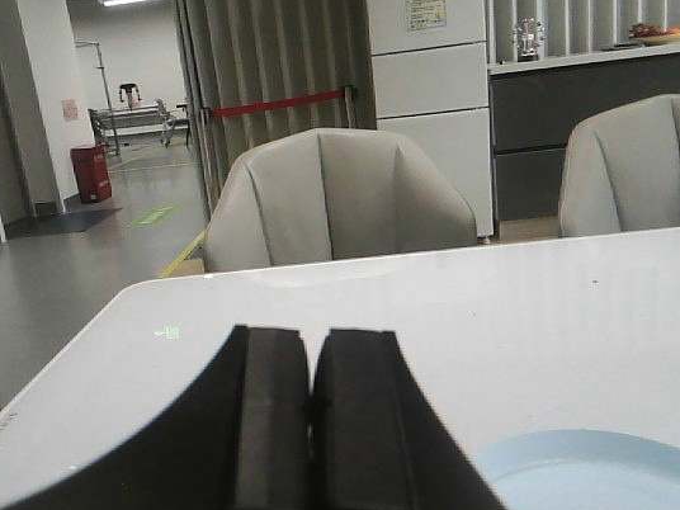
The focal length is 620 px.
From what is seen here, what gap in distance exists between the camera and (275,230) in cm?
113.5

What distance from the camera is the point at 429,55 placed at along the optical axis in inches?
116.53

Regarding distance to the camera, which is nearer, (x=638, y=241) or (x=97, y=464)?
(x=97, y=464)

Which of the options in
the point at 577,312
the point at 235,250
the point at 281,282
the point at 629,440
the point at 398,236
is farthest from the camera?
the point at 398,236

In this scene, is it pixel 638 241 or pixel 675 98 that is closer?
pixel 638 241

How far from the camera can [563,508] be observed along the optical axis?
1.280ft

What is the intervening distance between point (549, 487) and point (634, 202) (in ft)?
2.52

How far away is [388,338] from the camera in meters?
0.11

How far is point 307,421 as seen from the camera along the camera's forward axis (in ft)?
0.30

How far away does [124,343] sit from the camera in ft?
2.32

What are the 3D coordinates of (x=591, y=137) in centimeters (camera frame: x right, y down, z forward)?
(41.8, -19.6, 105.2)

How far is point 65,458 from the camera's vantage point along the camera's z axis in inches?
19.57

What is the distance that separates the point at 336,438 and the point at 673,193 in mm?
1131

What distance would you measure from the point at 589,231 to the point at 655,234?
0.13 metres

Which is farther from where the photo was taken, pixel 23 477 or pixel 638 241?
pixel 638 241

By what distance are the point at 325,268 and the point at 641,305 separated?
0.40 metres

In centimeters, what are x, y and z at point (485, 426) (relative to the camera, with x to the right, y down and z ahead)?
(10.9, 12.9, 48.1)

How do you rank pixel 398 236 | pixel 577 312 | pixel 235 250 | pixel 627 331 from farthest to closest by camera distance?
pixel 398 236, pixel 235 250, pixel 577 312, pixel 627 331

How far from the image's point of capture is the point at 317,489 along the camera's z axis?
77mm

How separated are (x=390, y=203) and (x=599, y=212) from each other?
0.35m

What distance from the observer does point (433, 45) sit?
294.3 cm

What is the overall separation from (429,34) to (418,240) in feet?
6.87

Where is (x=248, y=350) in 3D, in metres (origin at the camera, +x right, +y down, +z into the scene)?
(-0.016, 0.016, 0.107)
